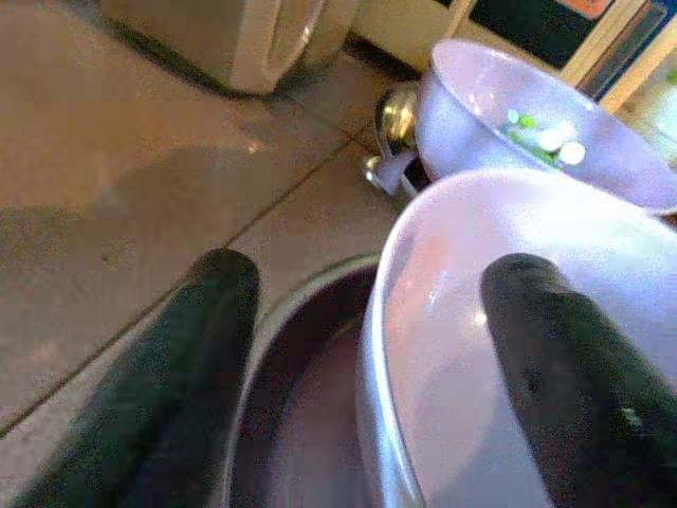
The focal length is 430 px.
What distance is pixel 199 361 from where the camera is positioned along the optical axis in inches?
2.52

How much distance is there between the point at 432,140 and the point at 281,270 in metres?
0.091

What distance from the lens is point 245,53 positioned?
0.677ft

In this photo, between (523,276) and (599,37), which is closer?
(523,276)

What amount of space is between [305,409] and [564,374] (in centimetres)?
8.4

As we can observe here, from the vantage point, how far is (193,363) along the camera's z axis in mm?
63

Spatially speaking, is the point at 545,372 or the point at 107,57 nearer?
the point at 545,372

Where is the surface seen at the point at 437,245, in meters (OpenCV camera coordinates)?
(0.031, -0.003, 0.140)

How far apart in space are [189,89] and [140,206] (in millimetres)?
94

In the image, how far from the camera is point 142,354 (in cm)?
6.4

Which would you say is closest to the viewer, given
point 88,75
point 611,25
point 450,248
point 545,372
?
point 545,372

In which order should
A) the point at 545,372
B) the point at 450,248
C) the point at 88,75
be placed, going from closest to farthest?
the point at 545,372
the point at 450,248
the point at 88,75

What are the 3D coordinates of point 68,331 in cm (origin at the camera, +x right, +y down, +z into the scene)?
(-8.4, 2.4, 13.0)

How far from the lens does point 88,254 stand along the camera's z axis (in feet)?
0.489

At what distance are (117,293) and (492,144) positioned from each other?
14.9 centimetres

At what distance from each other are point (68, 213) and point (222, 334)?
12.0 cm

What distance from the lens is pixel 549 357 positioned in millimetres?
73

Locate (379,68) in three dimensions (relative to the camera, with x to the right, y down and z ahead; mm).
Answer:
(29, -142, 327)

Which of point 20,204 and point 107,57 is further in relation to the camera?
point 107,57

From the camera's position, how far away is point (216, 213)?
18.2 cm

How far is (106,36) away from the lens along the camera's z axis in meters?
0.237

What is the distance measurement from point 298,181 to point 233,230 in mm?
50

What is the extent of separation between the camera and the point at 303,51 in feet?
0.750
